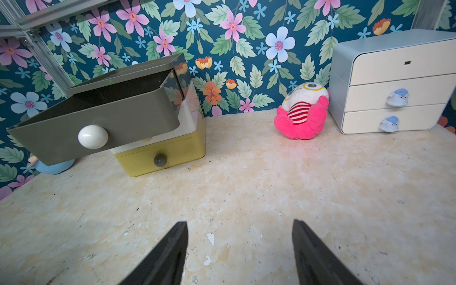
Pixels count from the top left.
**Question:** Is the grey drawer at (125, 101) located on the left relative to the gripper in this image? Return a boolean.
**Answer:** true

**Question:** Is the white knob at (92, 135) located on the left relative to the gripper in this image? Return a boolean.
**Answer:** true

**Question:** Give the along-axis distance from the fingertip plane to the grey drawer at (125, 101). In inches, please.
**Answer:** 5.5 inches

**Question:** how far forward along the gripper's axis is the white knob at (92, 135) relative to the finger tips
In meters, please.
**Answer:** 0.117 meters

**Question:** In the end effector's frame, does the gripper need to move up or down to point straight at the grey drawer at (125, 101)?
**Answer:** up

